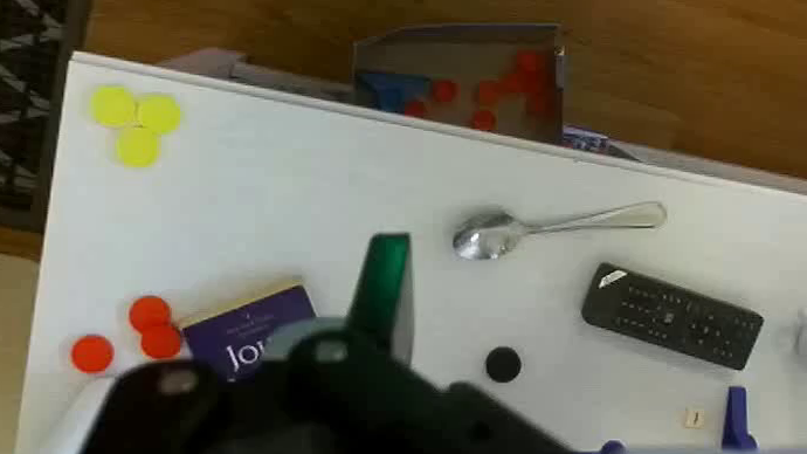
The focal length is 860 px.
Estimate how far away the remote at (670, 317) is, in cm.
77.1
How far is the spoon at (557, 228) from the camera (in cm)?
75.6
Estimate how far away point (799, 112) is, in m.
1.51
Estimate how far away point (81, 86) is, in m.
0.68
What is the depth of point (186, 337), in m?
0.71
